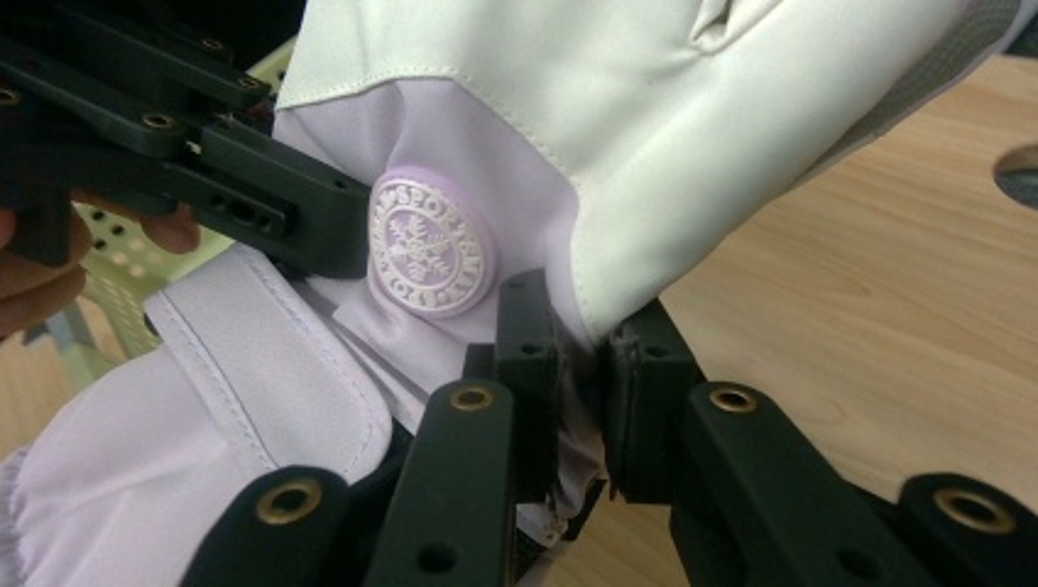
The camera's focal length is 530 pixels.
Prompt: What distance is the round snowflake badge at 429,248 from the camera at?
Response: 9.9 cm

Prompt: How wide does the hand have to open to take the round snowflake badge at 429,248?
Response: 2.2 cm

